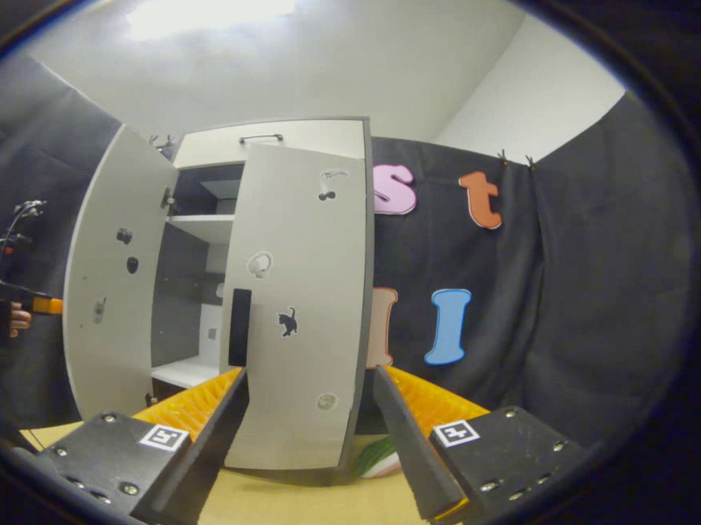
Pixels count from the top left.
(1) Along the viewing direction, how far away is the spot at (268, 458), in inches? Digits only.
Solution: 15.6
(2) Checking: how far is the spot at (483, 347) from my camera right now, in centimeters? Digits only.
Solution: 85.6
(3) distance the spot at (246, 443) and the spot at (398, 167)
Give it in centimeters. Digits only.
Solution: 113.0
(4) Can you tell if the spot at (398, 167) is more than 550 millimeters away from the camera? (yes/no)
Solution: yes
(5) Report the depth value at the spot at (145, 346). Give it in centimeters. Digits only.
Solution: 42.9
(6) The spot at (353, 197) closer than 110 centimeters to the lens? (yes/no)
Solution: yes
